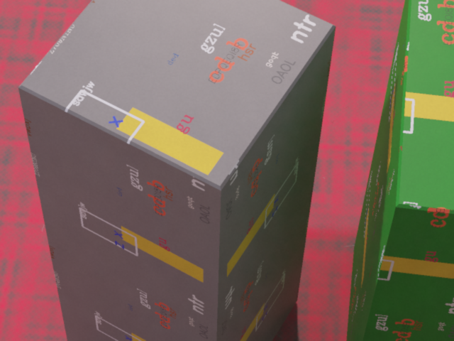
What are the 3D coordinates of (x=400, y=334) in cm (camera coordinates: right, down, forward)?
(5.9, 5.6, 44.3)

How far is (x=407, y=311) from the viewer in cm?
42.9

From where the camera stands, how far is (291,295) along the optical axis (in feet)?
1.788

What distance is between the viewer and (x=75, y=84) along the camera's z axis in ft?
1.284

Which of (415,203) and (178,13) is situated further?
(178,13)

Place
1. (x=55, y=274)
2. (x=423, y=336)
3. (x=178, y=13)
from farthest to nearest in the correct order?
(x=55, y=274) → (x=423, y=336) → (x=178, y=13)

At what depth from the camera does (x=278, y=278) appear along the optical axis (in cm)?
50.5

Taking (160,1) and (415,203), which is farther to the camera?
(160,1)

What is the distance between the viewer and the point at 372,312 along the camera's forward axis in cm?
43.2

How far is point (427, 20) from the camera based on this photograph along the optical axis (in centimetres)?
41.3

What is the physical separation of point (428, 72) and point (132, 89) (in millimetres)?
92

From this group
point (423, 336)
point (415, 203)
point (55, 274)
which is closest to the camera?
point (415, 203)

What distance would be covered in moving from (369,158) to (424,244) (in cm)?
21.7

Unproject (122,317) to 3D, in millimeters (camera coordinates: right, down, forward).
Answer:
(-39, 55, 487)

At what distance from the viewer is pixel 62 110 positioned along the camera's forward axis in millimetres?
387

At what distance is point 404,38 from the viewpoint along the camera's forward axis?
0.418 meters

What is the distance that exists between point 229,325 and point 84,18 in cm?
12.7

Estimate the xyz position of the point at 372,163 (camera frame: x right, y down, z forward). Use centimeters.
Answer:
(5.7, -0.3, 51.1)

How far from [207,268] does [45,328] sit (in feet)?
0.526

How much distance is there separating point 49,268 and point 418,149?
0.770ft

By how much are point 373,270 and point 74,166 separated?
107 mm

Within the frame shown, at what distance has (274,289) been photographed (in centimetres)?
50.8

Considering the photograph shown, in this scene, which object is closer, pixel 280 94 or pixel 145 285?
pixel 280 94
